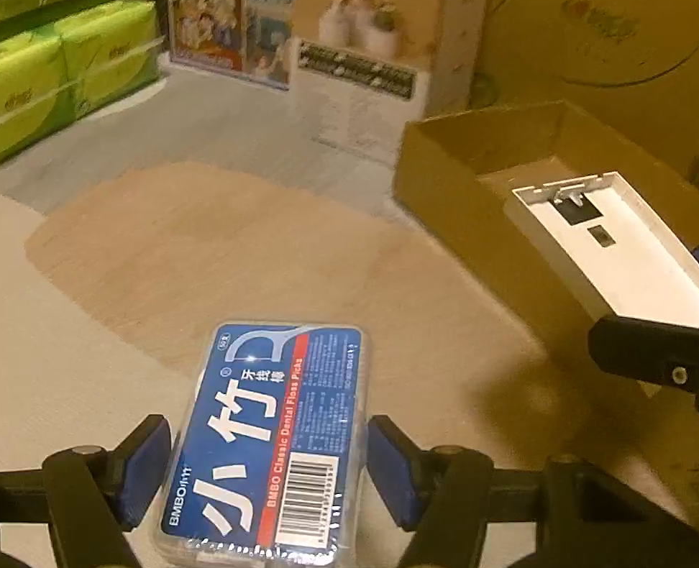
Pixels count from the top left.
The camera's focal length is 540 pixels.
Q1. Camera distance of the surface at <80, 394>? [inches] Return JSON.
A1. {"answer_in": 10.0}

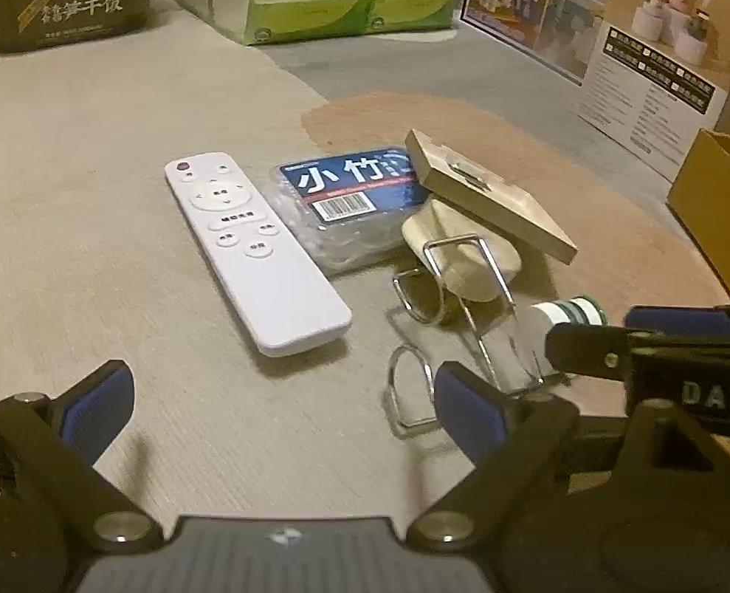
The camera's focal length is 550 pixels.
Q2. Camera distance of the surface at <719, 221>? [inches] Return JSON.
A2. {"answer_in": 12.4}

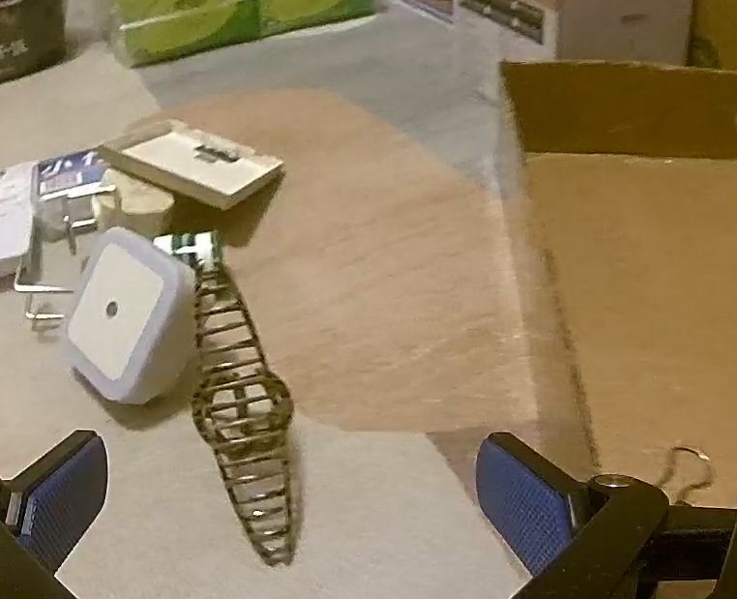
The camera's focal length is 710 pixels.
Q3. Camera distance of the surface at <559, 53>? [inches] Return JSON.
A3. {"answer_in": 17.2}

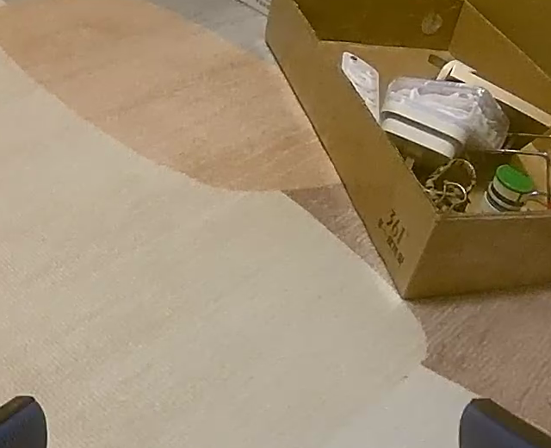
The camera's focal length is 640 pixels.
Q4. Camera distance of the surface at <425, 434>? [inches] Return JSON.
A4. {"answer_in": 11.9}

